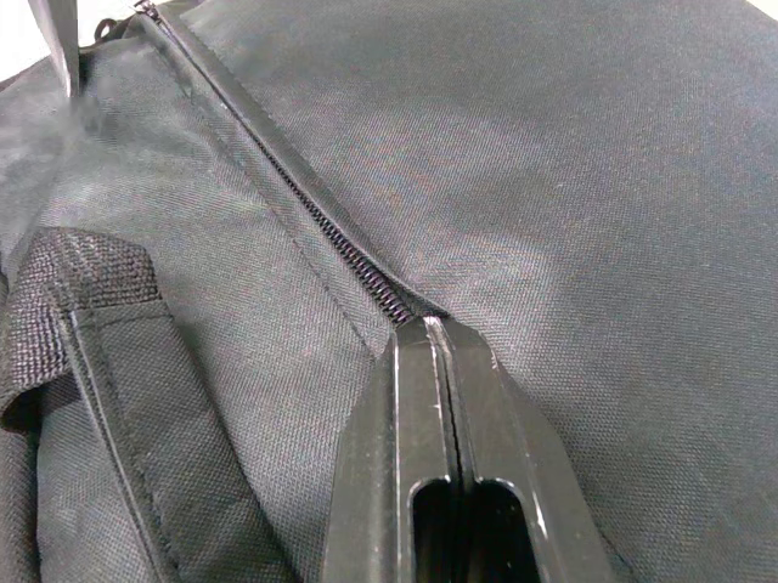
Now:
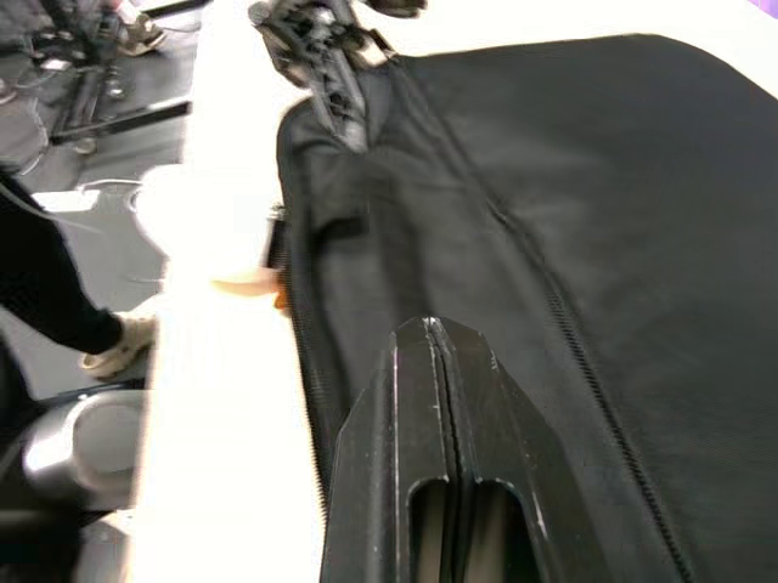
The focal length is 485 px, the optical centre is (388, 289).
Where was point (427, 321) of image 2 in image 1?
on the gripper
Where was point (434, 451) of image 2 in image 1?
on the gripper
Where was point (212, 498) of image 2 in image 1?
out of view
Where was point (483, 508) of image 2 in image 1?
on the gripper
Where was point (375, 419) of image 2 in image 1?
on the gripper
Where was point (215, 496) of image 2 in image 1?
out of view
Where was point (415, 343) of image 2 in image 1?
on the gripper
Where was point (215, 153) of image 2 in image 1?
out of view
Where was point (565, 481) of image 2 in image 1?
on the gripper
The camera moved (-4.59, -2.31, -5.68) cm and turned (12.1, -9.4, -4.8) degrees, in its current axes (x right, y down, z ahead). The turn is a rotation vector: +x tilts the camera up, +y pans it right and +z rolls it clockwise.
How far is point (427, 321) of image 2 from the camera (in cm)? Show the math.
Match in image 1: it moves with the camera, so can't triangulate
Depth by eye ≈ 8.7 cm
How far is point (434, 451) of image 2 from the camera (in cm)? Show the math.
Match in image 1: it moves with the camera, so can't triangulate
Depth by eye ≈ 6.0 cm
